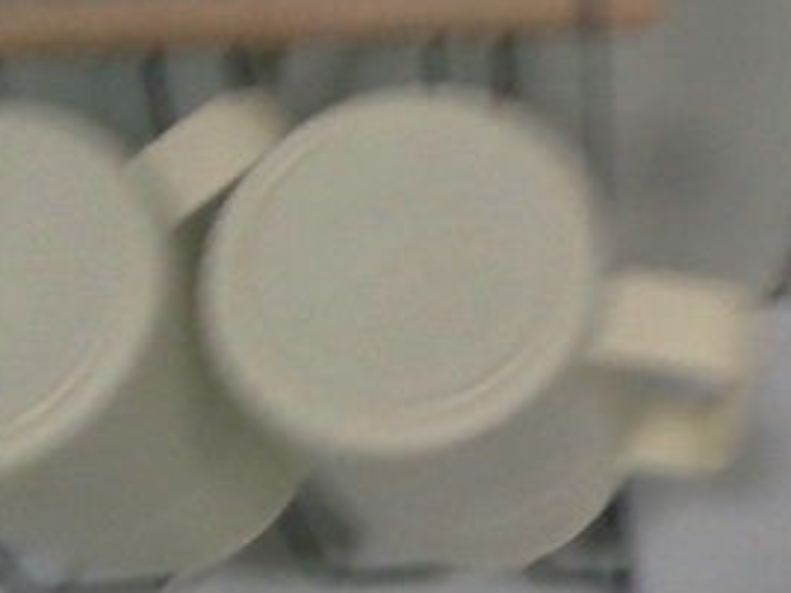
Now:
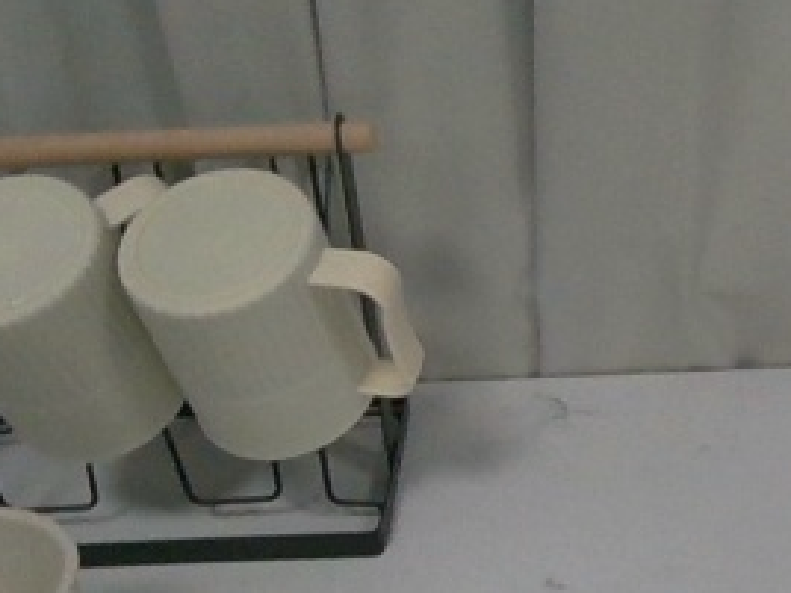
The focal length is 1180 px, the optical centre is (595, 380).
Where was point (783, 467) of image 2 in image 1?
out of view
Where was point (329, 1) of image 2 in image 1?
out of view
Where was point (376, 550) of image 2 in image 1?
out of view
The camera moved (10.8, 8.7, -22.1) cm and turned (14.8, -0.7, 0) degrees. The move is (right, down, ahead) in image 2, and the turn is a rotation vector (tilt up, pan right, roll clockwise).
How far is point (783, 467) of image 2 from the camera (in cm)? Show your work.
Same point in image 1: out of view, so can't triangulate
Estimated depth ~ 57.2 cm
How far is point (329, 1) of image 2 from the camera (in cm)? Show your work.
Same point in image 1: out of view, so can't triangulate
Estimated depth ~ 51.1 cm
